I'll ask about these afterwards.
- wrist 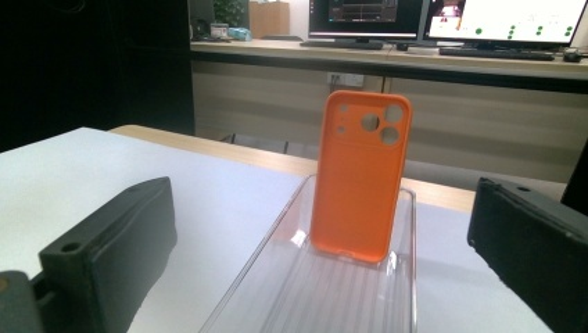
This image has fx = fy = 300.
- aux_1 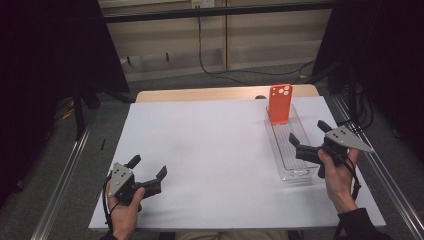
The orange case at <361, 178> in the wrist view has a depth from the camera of 28 centimeters.
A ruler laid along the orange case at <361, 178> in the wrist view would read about 15 centimeters.
